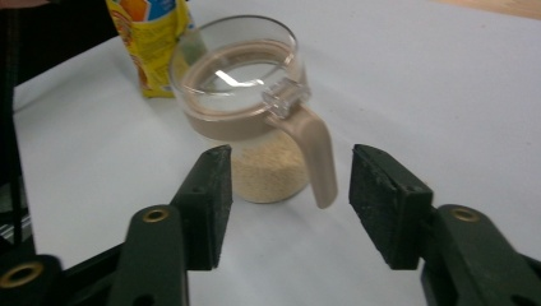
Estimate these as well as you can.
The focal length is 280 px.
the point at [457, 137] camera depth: 21.6 centimetres.
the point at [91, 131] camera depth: 32.8 centimetres.
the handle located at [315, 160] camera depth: 14.4 centimetres.
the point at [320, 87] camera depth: 29.0 centimetres.
